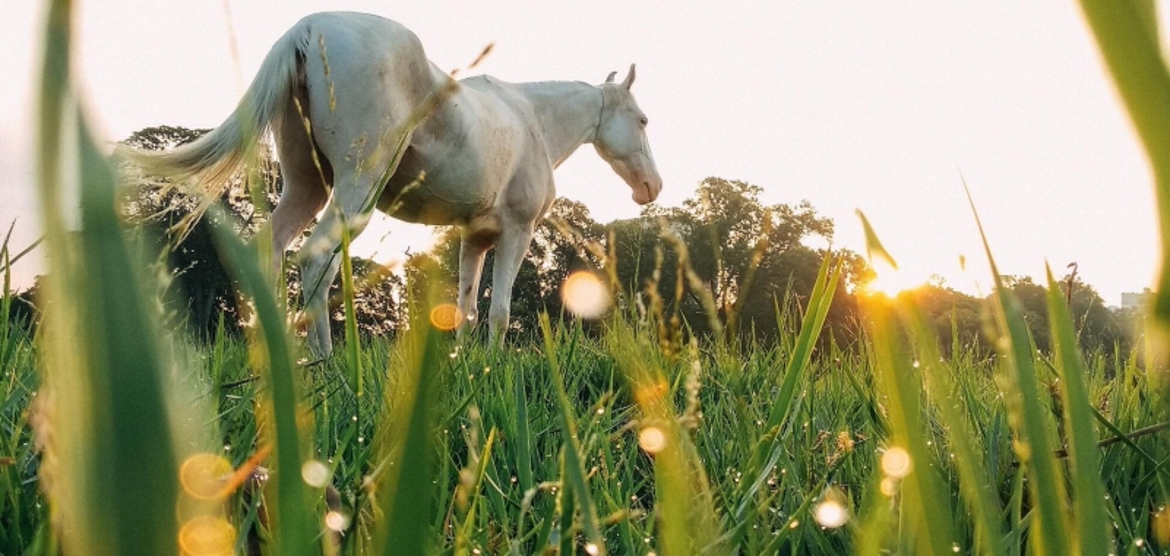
Can you tell how far the white horse is from the camera? Give it in m. Digits only.
4.97

